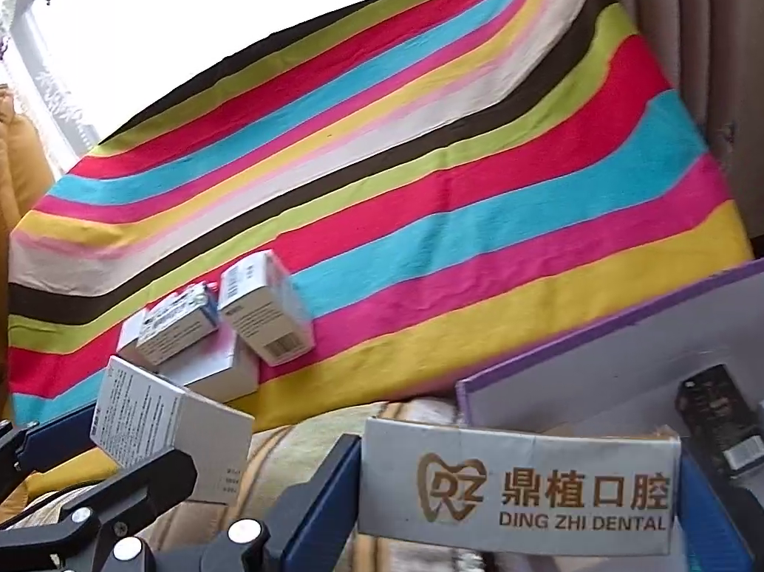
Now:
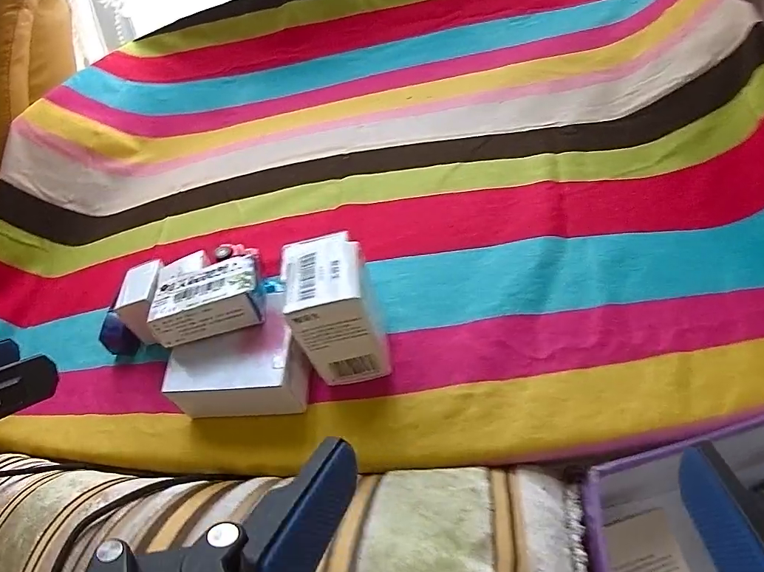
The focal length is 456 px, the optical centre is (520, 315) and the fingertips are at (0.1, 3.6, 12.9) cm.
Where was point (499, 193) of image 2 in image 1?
[399, 191]
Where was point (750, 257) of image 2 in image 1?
[619, 183]
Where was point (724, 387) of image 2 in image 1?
[590, 297]
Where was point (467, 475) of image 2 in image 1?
[368, 407]
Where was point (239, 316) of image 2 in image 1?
[199, 327]
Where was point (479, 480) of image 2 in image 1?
[375, 408]
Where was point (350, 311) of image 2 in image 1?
[263, 297]
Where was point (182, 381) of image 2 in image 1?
[163, 385]
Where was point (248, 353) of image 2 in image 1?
[208, 354]
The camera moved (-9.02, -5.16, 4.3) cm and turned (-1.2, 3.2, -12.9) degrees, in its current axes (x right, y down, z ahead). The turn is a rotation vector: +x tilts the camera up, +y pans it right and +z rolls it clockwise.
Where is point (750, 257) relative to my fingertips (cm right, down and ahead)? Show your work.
Match in image 1: (619, 183)
Lens distortion: too large to triangulate
Estimated depth: about 31.2 cm
Right of the camera: about 17.4 cm
Down from the camera: about -4.3 cm
Offset = (right, down, depth) - fingertips = (17.4, -4.3, 31.2) - (0.1, 3.6, 12.9) = (17.3, -7.9, 18.3) cm
Is that point where the fingertips would close? no
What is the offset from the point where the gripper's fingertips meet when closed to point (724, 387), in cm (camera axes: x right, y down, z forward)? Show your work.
Match in image 1: (590, 297)
Lens distortion: too large to triangulate
Estimated depth: about 24.9 cm
Right of the camera: about 12.1 cm
Down from the camera: about 4.3 cm
Offset = (right, down, depth) - fingertips = (12.1, 4.3, 24.9) - (0.1, 3.6, 12.9) = (12.0, 0.7, 12.0) cm
Is that point where the fingertips would close? no
